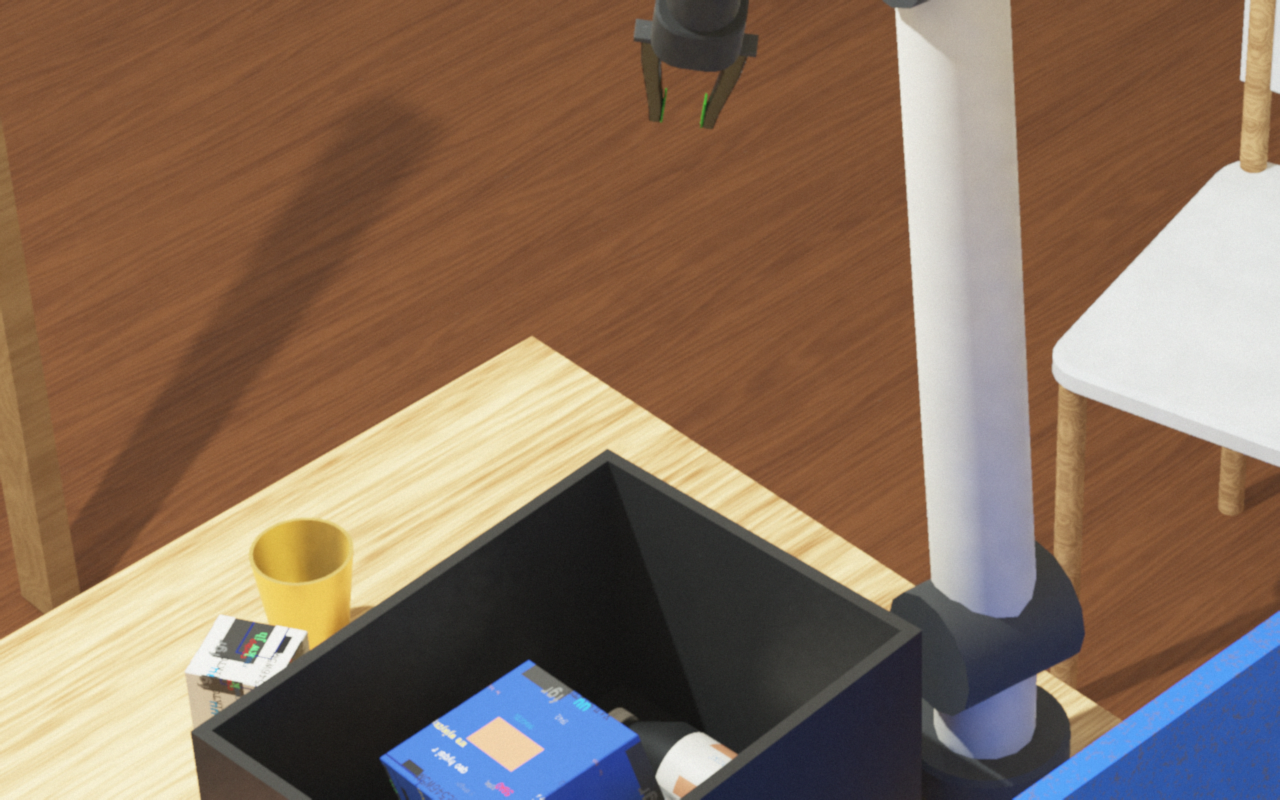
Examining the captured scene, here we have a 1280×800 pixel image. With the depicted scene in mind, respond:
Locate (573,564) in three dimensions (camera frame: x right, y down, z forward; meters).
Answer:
(-0.048, 0.119, 2.933)

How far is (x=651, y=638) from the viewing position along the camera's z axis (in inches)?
117.43

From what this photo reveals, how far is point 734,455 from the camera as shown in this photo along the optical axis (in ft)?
15.01

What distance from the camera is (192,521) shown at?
452.3 cm

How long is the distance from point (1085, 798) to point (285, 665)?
0.72m

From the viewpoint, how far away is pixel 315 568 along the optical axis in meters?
3.09

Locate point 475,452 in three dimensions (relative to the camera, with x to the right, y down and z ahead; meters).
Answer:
(-0.133, 0.043, 3.275)

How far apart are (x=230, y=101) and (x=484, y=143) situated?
1.146ft

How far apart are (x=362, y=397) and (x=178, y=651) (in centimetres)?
160.2

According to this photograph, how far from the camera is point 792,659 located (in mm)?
2863

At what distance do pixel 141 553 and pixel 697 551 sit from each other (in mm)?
1707

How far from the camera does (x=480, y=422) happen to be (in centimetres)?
330.5

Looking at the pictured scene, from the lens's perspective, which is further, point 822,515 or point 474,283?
point 474,283

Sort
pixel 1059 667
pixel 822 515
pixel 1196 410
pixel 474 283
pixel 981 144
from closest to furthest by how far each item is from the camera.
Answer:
1. pixel 981 144
2. pixel 1196 410
3. pixel 1059 667
4. pixel 822 515
5. pixel 474 283

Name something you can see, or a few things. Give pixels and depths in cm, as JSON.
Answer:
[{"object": "cup", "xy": [304, 575], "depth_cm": 309.4}]

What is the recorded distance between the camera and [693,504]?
2867 mm

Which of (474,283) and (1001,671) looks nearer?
(1001,671)

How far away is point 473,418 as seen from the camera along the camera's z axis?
331.0cm
